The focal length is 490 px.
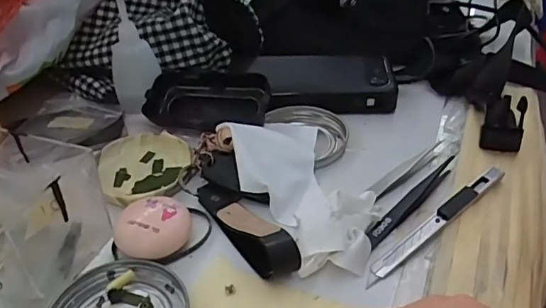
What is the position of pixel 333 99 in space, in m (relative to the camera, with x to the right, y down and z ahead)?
(0.054, -0.049, 0.429)

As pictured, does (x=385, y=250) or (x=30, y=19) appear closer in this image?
(x=385, y=250)

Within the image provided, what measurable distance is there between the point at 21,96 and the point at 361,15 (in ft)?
1.162

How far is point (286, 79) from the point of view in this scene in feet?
1.451

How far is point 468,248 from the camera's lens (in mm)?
307

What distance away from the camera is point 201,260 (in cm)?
31.2

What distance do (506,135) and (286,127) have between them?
6.85 inches

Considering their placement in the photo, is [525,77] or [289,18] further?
[289,18]

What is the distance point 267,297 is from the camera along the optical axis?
0.291 meters

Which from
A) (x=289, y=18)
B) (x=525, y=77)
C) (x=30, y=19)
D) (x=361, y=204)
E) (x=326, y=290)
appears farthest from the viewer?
(x=289, y=18)

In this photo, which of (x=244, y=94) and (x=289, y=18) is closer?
(x=244, y=94)

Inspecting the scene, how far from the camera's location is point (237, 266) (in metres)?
0.306

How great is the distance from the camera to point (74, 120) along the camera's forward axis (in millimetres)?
426

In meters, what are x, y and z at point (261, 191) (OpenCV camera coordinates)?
(-0.008, 0.026, 0.338)

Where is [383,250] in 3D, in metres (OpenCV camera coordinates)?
(0.071, 0.062, 0.311)

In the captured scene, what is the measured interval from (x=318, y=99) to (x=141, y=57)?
0.529 ft

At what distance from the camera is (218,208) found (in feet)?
1.130

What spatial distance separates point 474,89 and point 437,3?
0.168m

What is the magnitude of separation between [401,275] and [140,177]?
20.6 centimetres

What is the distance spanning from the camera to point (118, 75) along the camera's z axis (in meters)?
0.441

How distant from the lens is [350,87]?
0.429 m

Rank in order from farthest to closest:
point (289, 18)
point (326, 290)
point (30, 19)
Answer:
1. point (289, 18)
2. point (30, 19)
3. point (326, 290)

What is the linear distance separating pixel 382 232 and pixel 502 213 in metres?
0.083
